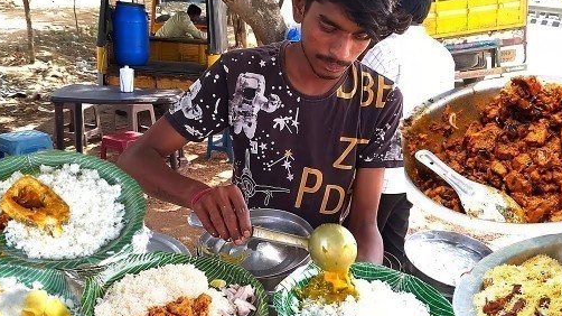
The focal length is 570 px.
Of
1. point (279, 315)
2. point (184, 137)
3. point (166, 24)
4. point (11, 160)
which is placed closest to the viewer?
point (279, 315)

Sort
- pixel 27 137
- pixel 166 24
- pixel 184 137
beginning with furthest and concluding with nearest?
pixel 166 24
pixel 27 137
pixel 184 137

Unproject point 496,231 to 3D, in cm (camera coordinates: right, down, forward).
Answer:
(52, 18, 137)

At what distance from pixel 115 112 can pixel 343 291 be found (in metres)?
8.12

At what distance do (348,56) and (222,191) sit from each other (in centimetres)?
52

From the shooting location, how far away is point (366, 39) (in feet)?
5.27

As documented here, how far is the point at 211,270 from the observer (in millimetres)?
1416

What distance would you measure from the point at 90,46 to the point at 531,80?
516 inches

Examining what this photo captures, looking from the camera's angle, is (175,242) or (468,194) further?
(175,242)

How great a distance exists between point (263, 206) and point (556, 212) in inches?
34.9

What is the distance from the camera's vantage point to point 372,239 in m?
1.84

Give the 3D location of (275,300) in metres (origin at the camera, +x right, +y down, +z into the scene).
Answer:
(-0.01, 0.31, 1.26)

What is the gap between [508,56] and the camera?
27.9 ft

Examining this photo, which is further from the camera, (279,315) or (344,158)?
(344,158)

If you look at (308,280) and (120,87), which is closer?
(308,280)

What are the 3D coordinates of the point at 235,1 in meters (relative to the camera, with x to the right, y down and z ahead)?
(-0.36, -1.25, 4.63)

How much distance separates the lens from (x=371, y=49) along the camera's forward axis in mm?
3004

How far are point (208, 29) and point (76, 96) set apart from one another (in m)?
2.08

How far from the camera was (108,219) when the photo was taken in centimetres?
142

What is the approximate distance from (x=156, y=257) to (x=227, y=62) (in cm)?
71

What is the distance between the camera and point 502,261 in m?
1.38

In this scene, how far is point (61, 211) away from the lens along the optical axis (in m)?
1.41

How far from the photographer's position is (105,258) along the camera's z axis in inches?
51.5
